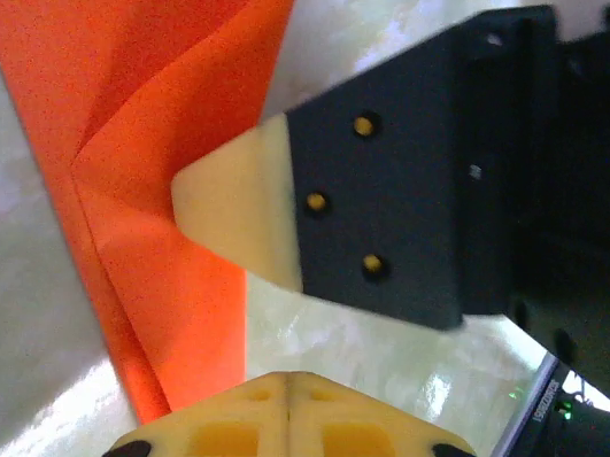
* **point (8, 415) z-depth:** 0.089m.
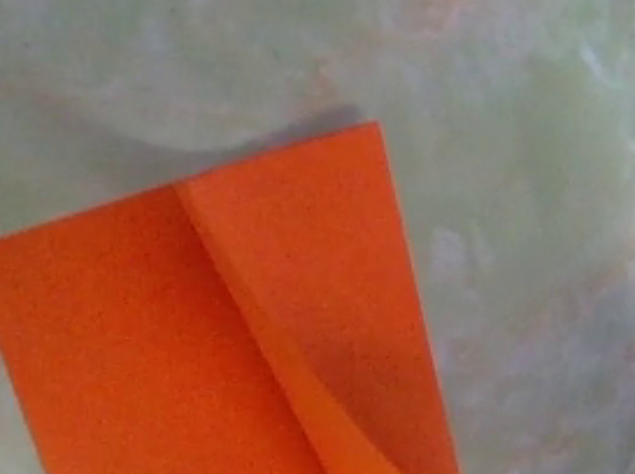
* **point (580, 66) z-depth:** 0.278m.
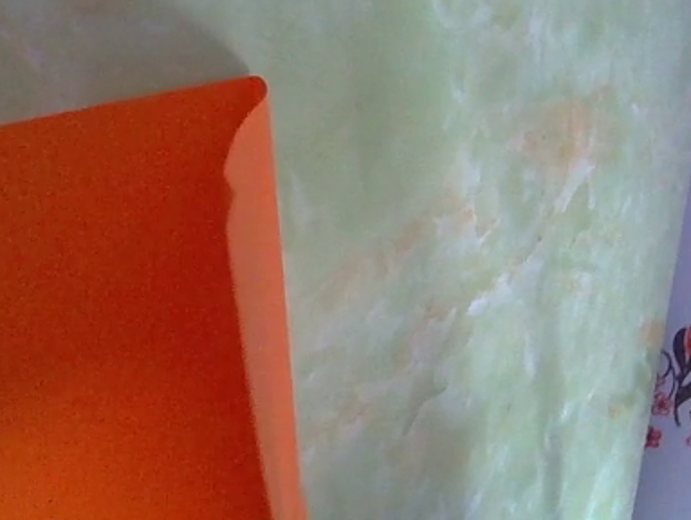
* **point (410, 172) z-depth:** 0.202m.
